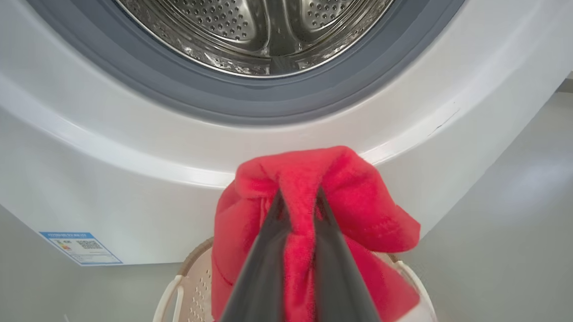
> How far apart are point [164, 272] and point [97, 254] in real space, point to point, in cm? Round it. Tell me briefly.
The distance from point [164, 272] to point [97, 254] is 11 centimeters.
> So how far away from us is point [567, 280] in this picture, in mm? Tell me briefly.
The depth of point [567, 280] is 457 millimeters.
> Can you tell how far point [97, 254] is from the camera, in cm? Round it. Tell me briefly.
In this image, the depth of point [97, 254] is roughly 39 centimeters.
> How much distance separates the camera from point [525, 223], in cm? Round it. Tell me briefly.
Seen from the camera, point [525, 223] lies at a depth of 56 centimeters.
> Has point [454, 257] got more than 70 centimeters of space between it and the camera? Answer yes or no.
no
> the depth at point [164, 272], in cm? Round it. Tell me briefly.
Measured from the camera, point [164, 272] is 44 centimeters away.
